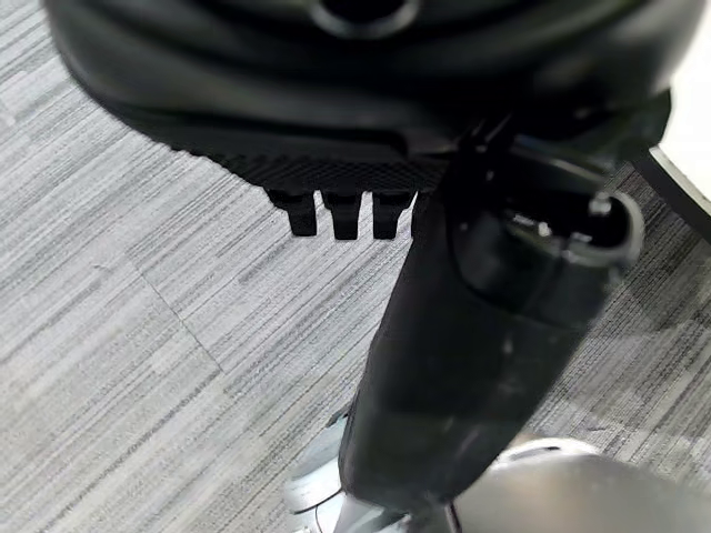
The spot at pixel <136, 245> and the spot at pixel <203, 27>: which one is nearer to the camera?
Should be the spot at pixel <203, 27>.

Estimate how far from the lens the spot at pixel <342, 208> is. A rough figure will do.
Maybe 5 in.

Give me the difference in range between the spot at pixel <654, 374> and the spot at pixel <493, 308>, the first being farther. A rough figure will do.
21 in farther.

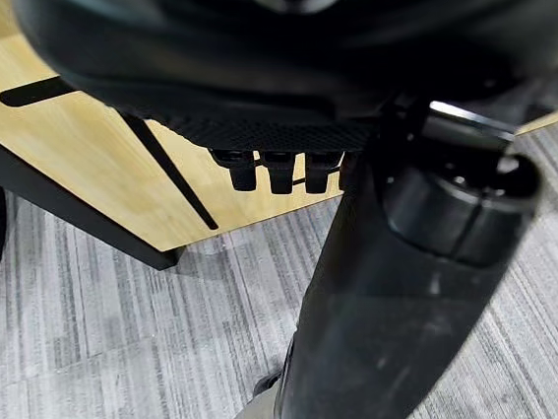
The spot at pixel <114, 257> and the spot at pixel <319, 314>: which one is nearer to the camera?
Should be the spot at pixel <319, 314>.

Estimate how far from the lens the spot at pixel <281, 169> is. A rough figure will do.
Maybe 5 in.

